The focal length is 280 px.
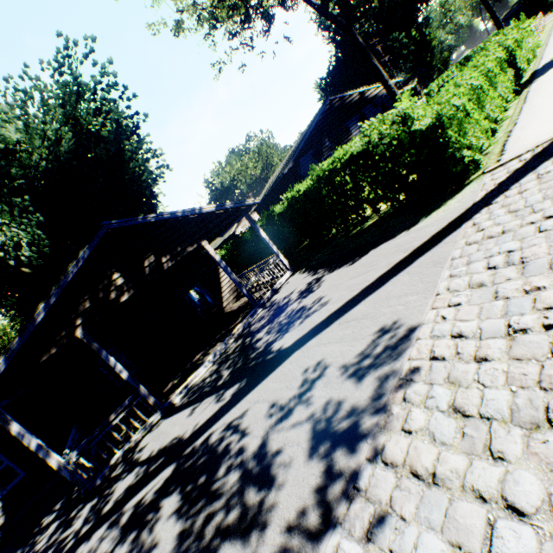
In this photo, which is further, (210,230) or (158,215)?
(210,230)

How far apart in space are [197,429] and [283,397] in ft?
8.95

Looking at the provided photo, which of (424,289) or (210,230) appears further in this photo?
(210,230)

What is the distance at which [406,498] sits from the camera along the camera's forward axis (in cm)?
253

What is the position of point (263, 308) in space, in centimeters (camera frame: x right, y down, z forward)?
(-55, 133, 1139)

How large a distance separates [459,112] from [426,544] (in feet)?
31.7

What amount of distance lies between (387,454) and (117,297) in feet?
28.8

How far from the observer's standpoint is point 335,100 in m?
21.5

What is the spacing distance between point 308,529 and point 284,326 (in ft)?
17.7

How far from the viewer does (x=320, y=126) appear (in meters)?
21.3

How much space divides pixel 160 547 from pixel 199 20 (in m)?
27.7

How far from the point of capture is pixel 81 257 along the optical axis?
27.0 ft

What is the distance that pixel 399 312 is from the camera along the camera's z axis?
16.3 ft

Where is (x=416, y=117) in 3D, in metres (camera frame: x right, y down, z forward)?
(3.80, -4.31, 7.52)

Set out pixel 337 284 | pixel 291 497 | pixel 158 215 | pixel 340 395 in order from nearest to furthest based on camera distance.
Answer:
1. pixel 291 497
2. pixel 340 395
3. pixel 337 284
4. pixel 158 215

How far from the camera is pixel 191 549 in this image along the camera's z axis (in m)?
3.76

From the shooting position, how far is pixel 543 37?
68.6 feet

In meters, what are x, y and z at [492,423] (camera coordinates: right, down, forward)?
(1.99, 1.35, 2.54)

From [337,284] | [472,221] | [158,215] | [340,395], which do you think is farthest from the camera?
[158,215]

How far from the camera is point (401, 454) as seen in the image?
9.52ft

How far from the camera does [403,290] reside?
215 inches

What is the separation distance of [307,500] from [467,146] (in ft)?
30.0

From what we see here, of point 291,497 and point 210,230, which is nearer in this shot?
point 291,497
